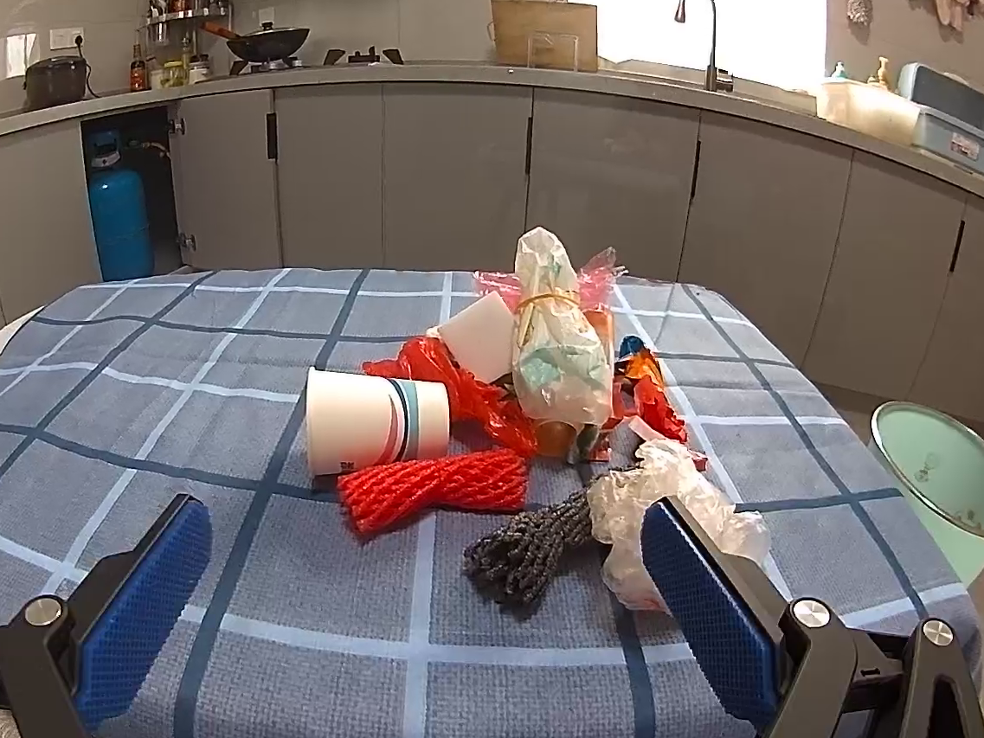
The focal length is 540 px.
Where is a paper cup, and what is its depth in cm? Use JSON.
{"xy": [363, 422], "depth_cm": 31.5}
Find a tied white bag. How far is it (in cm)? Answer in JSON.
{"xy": [618, 496], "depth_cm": 24.6}
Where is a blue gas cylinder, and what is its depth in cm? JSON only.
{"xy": [118, 195], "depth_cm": 160.1}
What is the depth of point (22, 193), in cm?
116.9
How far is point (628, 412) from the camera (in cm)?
35.5
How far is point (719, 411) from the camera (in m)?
0.405
